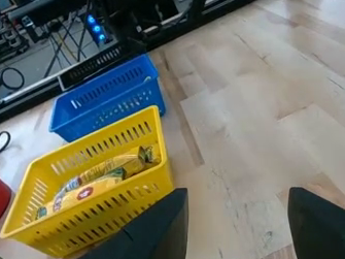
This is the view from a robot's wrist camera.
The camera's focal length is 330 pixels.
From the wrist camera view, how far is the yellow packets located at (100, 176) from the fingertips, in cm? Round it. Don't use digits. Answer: Twenty-four centimetres
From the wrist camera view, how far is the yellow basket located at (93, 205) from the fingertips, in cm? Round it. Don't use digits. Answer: Twenty centimetres
